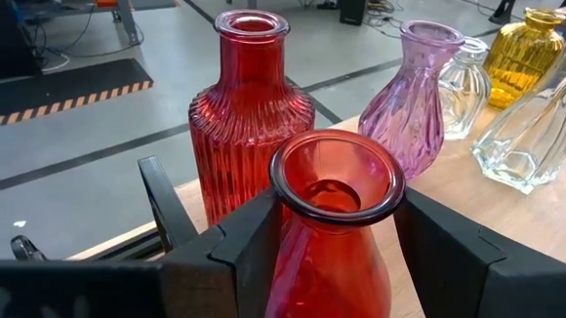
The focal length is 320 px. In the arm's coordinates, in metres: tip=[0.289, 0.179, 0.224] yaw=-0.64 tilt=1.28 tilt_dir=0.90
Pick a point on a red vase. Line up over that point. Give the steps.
Red vase: at (252, 109)
Where the gripper would land: (343, 200)
Gap right in the picture ≈ -0.037 m
Gap up in the picture ≈ 0.040 m
Picture right, in the arm's axes = (cos(yaw), sin(yaw)) = (cos(-0.64), sin(-0.64)) = (0.802, -0.597)
Picture up, in the arm's axes = (-sin(yaw), cos(yaw)) = (0.597, 0.802)
Move = gap right · picture right + gap up · picture up = -0.037 · (0.802, -0.597) + 0.040 · (0.597, 0.802) = (-0.006, 0.054) m
New position = tip + move = (0.289, 0.179) + (-0.006, 0.054) = (0.283, 0.233) m
Distance to move = √((-0.006)² + 0.054²) = 0.054 m
Already lined up (within 0.02 m)? 0.054 ≥ 0.02, so no
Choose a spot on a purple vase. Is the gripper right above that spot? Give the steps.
Purple vase: at (402, 114)
Where the gripper would land: (343, 200)
Gap right in the picture ≈ 0.048 m
Gap up in the picture ≈ 0.095 m
Picture right, in the arm's axes = (cos(yaw), sin(yaw)) = (cos(-0.64), sin(-0.64)) = (0.802, -0.597)
Picture up, in the arm's axes = (-sin(yaw), cos(yaw)) = (0.597, 0.802)
Move = gap right · picture right + gap up · picture up = 0.048 · (0.802, -0.597) + 0.095 · (0.597, 0.802) = (0.095, 0.048) m
New position = tip + move = (0.289, 0.179) + (0.095, 0.048) = (0.384, 0.227) m
Distance to move = √(0.095² + 0.048²) = 0.106 m
Lined up (within 0.02 m)? 0.106 ≥ 0.02, so no
